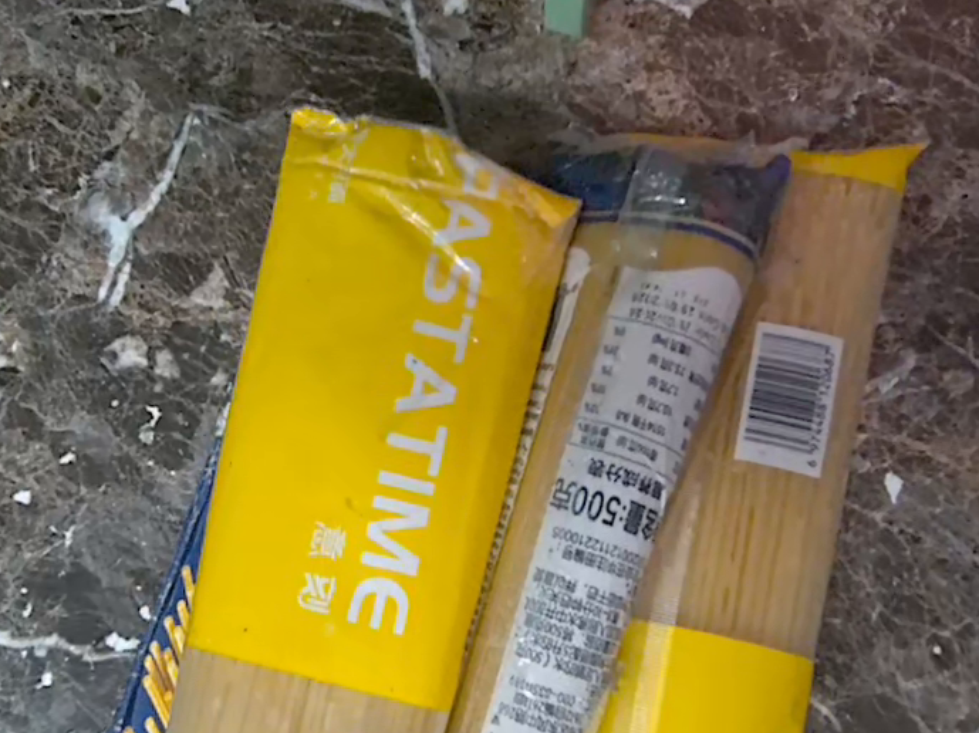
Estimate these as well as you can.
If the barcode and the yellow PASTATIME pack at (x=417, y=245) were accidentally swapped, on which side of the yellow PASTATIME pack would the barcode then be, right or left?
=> left
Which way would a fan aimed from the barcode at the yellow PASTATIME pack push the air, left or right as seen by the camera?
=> left
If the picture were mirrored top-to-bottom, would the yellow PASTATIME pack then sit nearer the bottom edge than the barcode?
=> yes
